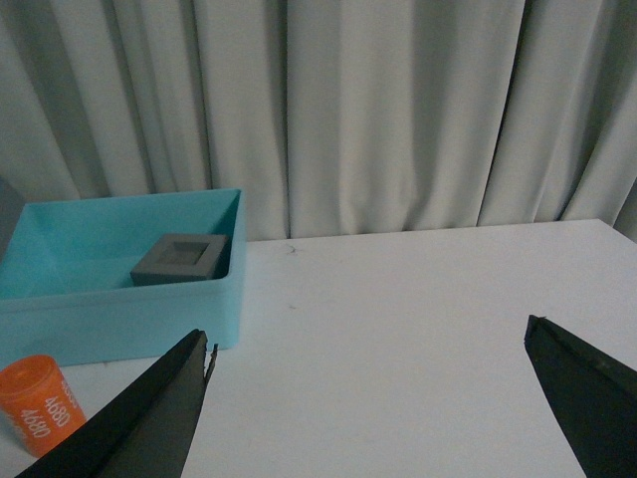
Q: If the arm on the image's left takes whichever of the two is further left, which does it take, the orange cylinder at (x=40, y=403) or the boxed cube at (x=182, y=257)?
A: the orange cylinder
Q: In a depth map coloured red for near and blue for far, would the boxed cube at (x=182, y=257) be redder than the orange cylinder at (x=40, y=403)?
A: no
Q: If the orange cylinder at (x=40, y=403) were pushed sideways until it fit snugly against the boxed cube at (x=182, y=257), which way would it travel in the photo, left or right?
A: right
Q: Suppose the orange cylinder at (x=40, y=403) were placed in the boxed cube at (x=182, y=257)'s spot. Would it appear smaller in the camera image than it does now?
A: yes
